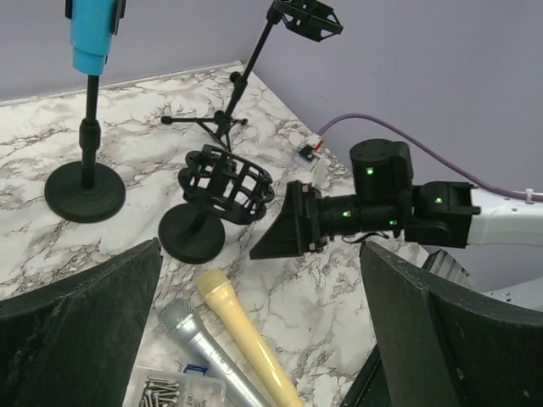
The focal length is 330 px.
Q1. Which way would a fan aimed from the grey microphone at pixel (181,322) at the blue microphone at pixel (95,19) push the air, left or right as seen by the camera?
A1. left

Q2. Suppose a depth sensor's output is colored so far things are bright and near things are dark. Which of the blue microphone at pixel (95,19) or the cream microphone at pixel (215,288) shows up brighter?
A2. the cream microphone

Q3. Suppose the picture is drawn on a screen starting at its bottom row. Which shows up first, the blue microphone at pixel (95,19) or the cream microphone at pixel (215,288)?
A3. the cream microphone

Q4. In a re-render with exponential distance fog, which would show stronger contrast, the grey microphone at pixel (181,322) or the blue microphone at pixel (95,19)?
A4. the blue microphone

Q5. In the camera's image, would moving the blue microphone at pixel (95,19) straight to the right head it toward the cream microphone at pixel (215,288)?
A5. yes

